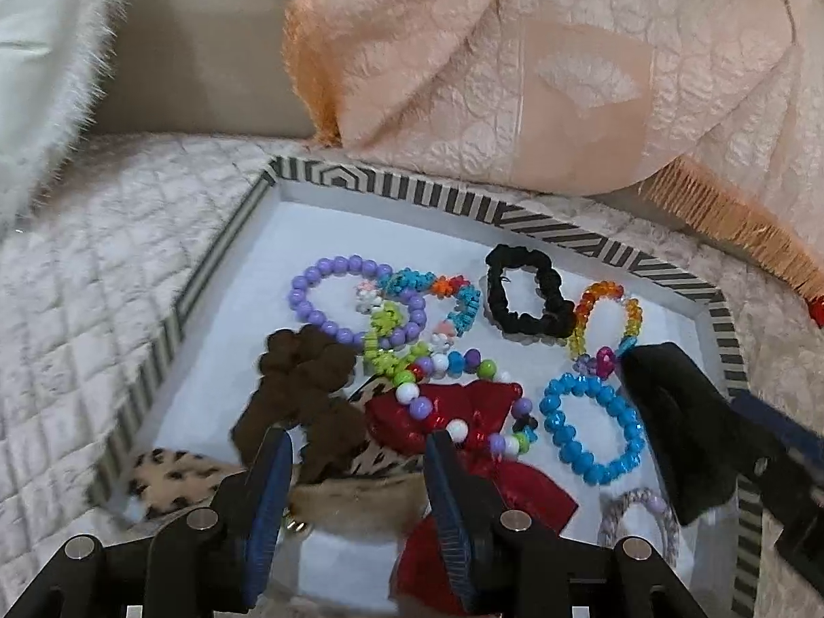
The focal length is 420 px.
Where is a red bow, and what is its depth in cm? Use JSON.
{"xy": [483, 403], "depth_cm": 18.5}
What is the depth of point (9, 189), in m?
0.23
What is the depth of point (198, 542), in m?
0.07
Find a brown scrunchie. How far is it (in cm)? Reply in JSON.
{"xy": [306, 366], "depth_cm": 18.5}
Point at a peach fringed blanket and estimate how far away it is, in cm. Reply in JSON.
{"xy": [611, 44], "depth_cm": 19.4}
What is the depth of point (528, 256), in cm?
24.5
